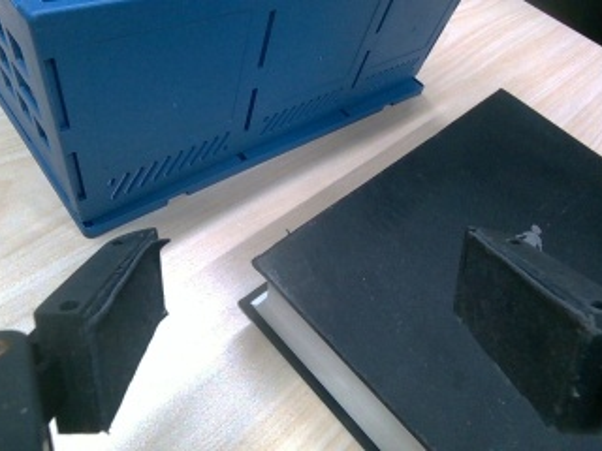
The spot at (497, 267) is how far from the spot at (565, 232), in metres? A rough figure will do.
about 0.14 m

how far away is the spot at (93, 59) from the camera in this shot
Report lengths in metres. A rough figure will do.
about 0.11 m

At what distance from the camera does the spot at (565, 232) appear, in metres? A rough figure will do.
about 0.20 m

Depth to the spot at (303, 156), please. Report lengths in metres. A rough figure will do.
about 0.23 m

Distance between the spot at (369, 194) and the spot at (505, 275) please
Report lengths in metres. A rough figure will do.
about 0.10 m

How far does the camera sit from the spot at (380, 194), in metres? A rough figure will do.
about 0.18 m

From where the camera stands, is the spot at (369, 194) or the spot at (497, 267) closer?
the spot at (497, 267)

